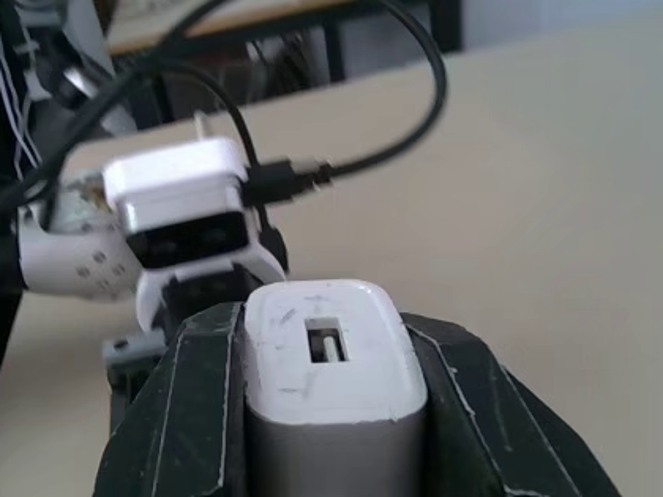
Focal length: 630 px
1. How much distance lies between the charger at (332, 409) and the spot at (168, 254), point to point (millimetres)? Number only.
168
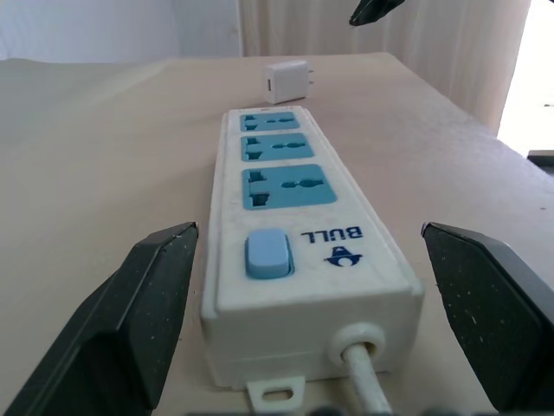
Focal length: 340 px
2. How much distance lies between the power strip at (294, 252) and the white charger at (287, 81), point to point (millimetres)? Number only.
284
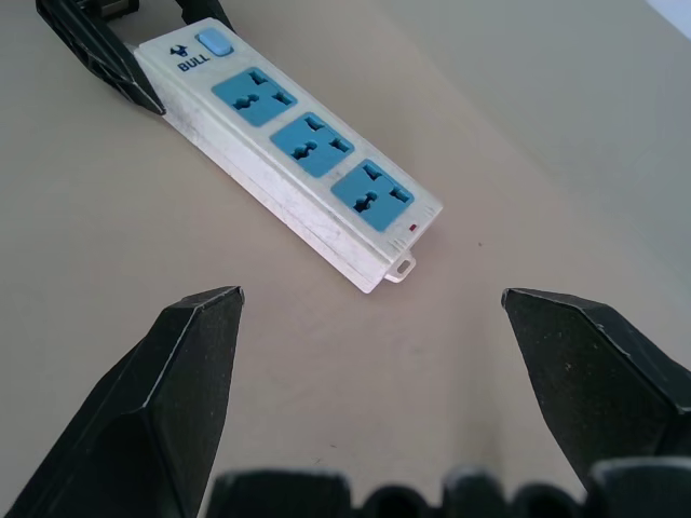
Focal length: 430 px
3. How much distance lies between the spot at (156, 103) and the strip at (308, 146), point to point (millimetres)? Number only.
83
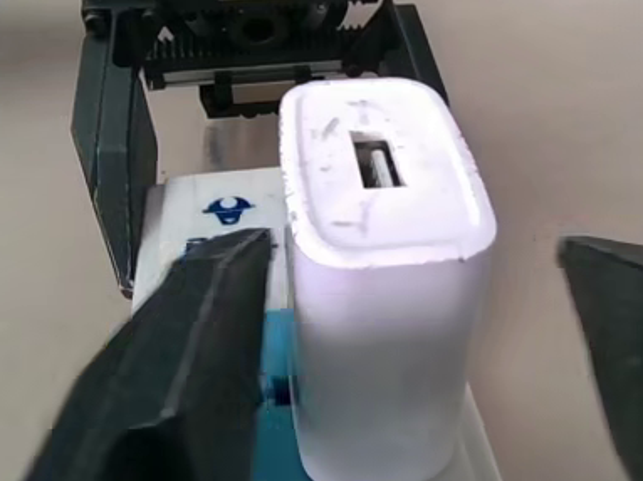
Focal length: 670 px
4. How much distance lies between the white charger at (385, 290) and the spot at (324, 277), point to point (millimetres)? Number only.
8
